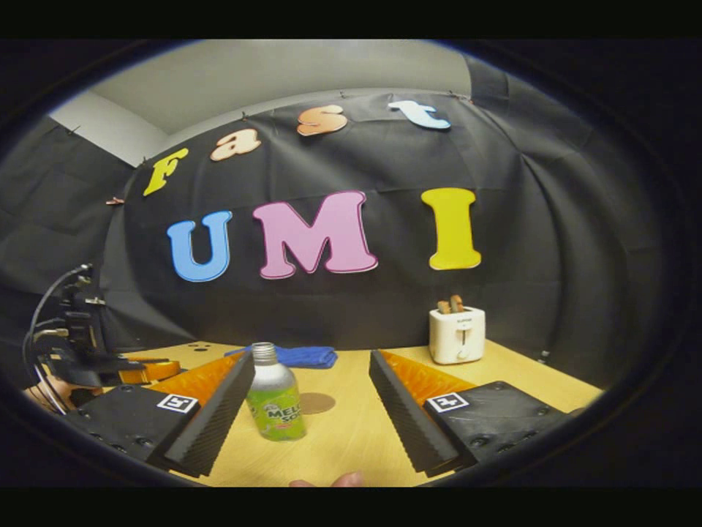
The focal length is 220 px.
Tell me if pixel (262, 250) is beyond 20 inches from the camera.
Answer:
Yes
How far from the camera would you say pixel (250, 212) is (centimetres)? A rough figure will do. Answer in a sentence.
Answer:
From the viewpoint of this photo, pixel (250, 212) is 65 centimetres away.
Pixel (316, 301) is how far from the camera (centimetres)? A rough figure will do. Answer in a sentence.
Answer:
In camera coordinates, pixel (316, 301) has a depth of 64 centimetres.
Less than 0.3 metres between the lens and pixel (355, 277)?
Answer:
No
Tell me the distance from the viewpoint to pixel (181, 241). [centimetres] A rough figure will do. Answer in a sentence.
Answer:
The estimated depth of pixel (181, 241) from the camera is 65 centimetres.
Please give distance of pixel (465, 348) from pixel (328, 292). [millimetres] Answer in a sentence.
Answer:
Pixel (465, 348) and pixel (328, 292) are 425 millimetres apart.
